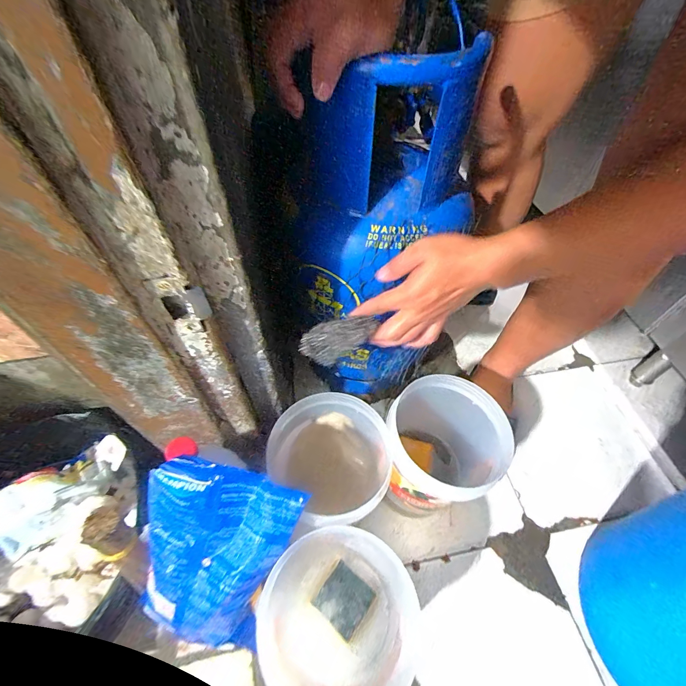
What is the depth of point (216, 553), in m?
0.384
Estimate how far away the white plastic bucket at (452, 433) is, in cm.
54.1
